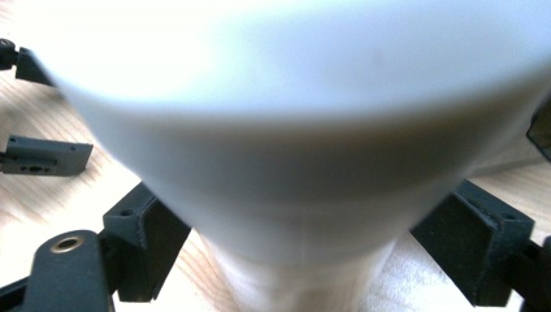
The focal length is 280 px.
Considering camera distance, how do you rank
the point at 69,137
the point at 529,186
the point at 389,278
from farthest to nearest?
the point at 69,137 → the point at 529,186 → the point at 389,278

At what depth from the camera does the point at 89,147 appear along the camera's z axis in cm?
14.2

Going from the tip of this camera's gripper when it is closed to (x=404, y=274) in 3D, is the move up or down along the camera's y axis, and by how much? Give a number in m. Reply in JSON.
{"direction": "down", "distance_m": 0.040}

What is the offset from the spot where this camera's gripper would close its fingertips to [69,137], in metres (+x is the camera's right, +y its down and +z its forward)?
(-0.135, -0.018, 0.060)

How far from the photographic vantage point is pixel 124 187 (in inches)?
5.49

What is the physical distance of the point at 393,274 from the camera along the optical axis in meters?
0.105

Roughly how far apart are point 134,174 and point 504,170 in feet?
0.563

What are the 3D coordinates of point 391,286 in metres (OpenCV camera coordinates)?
(0.044, 0.049, 0.105)

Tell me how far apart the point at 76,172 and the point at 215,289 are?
9.9cm

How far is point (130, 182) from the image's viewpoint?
14.0cm

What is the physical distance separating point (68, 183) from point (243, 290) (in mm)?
114

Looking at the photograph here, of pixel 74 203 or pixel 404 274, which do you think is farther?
pixel 74 203

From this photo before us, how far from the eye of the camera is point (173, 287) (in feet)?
0.374

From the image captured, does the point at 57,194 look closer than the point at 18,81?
Yes

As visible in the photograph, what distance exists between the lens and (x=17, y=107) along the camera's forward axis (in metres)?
0.192

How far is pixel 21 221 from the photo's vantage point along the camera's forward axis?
0.134 metres

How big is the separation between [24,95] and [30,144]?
0.104 meters

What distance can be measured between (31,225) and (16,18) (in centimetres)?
24.7

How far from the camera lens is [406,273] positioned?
110mm

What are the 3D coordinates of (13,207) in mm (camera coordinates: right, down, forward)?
(-130, 26, 140)

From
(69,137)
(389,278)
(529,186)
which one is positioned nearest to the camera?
(389,278)

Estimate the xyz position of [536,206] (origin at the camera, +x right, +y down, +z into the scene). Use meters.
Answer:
(0.115, 0.022, 0.124)

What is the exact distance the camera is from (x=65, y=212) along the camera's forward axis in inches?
5.33

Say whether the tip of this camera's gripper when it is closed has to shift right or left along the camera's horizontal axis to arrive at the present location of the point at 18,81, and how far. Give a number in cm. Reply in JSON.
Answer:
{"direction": "left", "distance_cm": 19.6}

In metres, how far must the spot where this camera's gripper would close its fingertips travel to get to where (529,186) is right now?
0.110

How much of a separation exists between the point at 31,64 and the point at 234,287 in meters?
0.201

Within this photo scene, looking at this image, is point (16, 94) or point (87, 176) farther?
point (16, 94)
